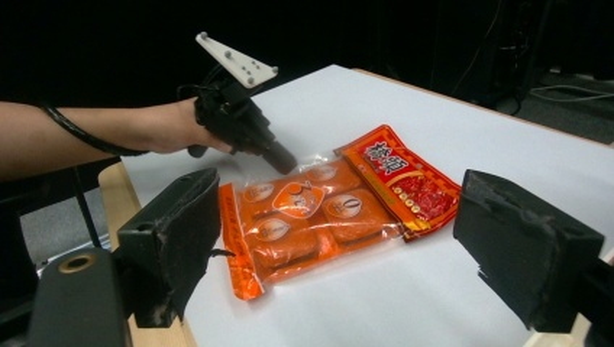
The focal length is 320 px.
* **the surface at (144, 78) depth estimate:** 1151 millimeters.
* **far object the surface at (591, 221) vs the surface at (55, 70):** The surface at (55, 70).
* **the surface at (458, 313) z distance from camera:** 253 millimeters.
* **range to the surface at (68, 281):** 55 millimeters.
